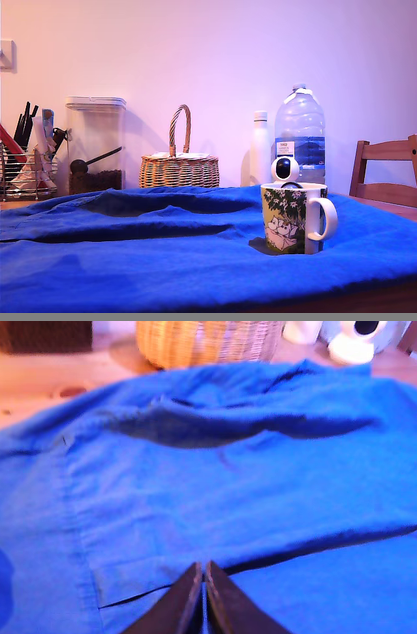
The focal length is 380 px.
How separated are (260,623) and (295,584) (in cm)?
24.0

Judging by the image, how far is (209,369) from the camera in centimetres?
52.3

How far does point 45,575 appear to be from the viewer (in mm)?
272

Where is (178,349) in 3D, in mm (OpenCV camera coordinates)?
(-42, -180, 541)

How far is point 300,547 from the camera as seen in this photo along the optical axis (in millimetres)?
328

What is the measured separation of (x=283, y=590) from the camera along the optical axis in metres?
0.305

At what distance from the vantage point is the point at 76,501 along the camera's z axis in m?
0.335

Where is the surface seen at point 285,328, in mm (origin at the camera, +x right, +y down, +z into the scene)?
(155, -301, 795)

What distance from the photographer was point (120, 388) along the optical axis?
0.453m

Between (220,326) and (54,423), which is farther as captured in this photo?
(220,326)

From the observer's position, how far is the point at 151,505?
0.351 meters

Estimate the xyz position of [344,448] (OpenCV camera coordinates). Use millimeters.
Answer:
(172, -36, 495)

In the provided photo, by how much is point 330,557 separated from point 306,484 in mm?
101

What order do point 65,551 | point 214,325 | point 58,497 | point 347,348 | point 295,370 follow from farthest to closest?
point 347,348
point 295,370
point 214,325
point 58,497
point 65,551

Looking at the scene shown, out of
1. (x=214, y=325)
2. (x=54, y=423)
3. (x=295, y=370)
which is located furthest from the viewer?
(x=295, y=370)

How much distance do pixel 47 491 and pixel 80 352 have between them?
0.336m

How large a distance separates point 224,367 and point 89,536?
0.325 metres

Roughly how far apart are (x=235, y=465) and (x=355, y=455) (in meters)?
0.163

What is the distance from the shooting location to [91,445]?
1.306ft

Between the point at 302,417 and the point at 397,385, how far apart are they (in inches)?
7.51

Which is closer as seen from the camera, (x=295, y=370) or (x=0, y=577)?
(x=0, y=577)

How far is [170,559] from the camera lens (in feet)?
0.987

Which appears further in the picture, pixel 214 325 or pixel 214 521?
pixel 214 325
